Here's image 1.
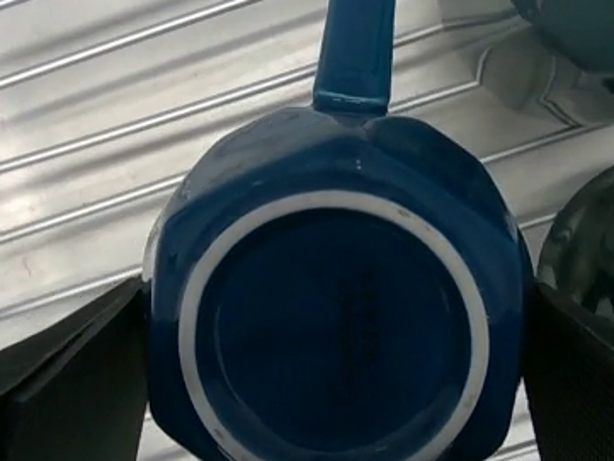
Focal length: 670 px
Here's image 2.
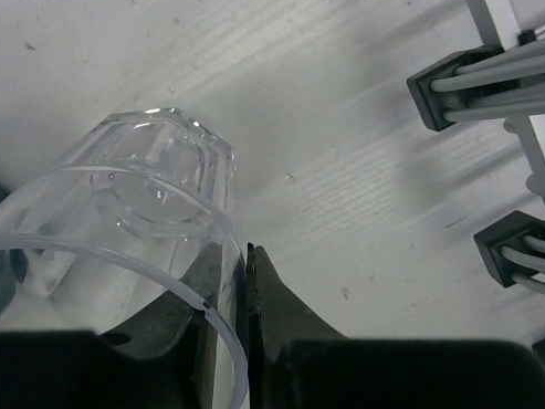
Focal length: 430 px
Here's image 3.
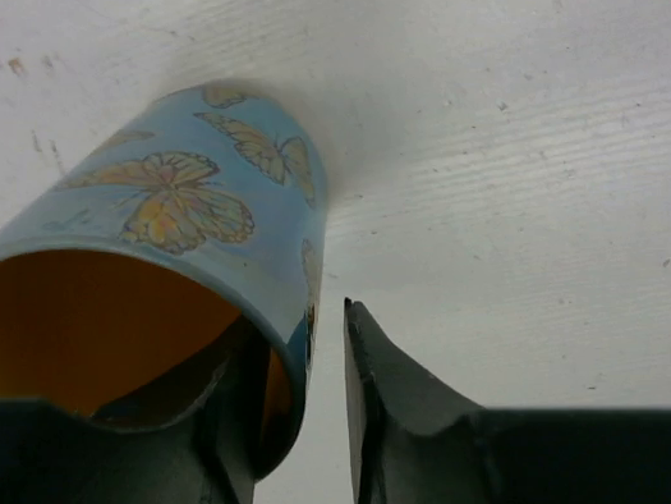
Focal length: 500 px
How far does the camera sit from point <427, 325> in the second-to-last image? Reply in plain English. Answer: 0.223m.
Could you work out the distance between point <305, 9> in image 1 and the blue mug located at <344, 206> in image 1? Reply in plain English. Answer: About 0.168m apart.
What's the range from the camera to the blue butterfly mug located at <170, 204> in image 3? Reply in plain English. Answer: Around 0.101m.
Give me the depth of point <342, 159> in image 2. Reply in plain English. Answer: Around 0.199m.
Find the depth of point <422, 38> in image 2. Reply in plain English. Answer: 0.185m or so.
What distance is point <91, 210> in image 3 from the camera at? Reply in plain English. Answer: The camera is 0.095m from point <91, 210> in image 3.
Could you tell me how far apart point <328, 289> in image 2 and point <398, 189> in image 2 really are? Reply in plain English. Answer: The distance is about 0.060m.
